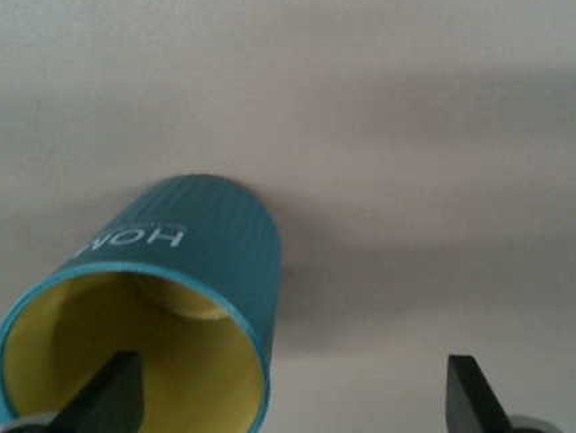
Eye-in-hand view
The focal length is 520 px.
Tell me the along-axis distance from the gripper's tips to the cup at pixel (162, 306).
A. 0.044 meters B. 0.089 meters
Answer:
B
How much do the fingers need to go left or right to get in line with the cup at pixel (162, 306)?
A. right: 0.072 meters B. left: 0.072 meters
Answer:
B
